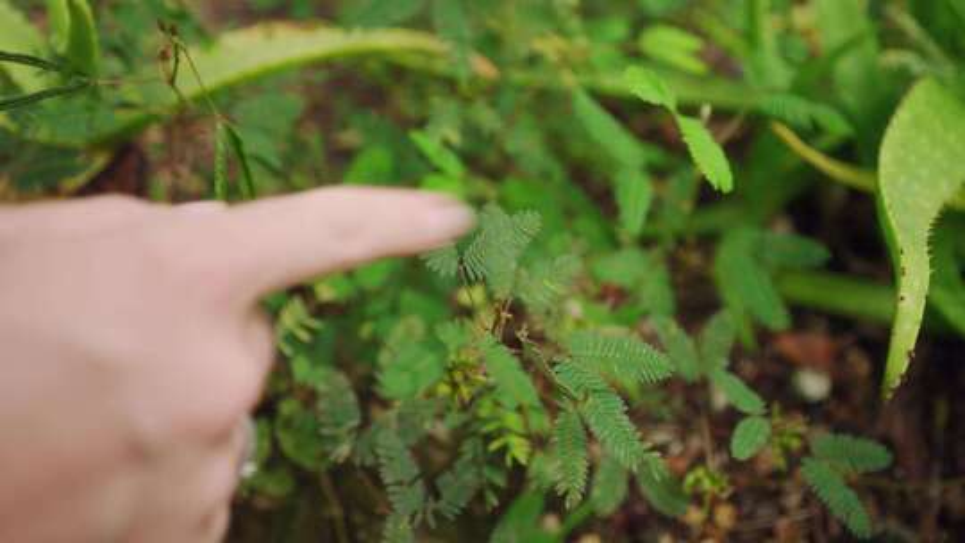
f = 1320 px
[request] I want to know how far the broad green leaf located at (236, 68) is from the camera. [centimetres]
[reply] ~56.8 centimetres
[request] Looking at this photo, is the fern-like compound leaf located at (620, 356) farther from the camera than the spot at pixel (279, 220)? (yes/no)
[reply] yes
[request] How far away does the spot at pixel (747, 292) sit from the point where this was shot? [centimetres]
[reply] ~57.2 centimetres
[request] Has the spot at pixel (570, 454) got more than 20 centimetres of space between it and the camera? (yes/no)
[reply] yes
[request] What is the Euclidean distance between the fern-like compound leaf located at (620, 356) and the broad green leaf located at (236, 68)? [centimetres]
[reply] ~21.6 centimetres
